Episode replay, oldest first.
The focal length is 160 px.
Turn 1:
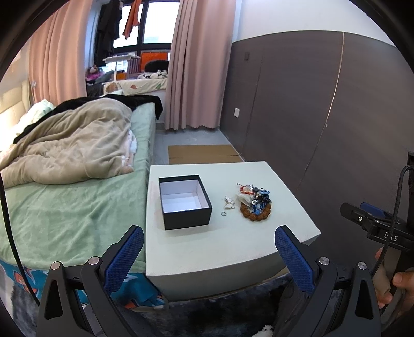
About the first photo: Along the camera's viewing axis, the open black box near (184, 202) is 40.8 cm out.
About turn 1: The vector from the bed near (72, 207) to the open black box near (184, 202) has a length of 33.0 cm.
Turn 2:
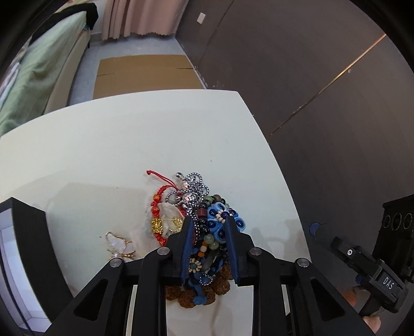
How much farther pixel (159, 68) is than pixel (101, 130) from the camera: 69.5 cm.
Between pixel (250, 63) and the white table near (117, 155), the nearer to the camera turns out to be the white table near (117, 155).
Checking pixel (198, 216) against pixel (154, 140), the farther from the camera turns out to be pixel (154, 140).
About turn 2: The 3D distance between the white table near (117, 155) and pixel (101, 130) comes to 4.2 cm.
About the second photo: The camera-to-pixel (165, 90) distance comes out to 20.2 cm.
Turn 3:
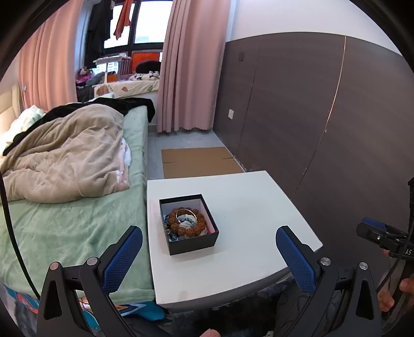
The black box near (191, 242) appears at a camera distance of 30.0 cm.
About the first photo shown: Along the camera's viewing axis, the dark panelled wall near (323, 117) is 60.8 cm out.
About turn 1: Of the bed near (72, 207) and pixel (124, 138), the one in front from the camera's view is the bed near (72, 207).
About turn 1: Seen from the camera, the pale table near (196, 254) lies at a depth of 29.8 cm.
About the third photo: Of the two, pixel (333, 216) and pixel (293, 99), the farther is pixel (293, 99).
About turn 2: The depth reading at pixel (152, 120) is 17.7 cm.
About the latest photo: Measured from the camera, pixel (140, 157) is 61.8 cm away.
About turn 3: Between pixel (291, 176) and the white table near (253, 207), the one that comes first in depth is the white table near (253, 207).
